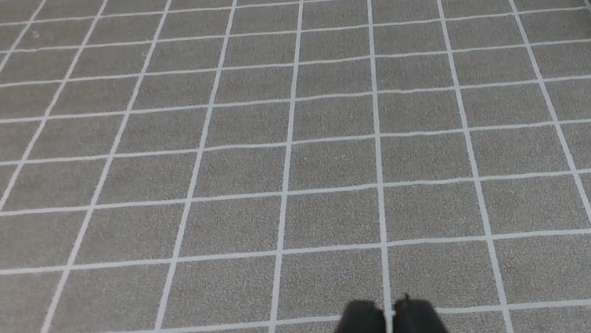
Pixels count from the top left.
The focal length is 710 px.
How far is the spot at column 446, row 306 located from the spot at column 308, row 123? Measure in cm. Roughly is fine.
14 cm
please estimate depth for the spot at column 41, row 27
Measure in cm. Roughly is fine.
50 cm
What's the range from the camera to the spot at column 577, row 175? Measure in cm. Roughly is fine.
33 cm
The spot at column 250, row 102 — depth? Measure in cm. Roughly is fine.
41 cm
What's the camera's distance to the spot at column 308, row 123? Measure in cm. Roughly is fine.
39 cm
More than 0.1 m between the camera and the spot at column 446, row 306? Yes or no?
yes
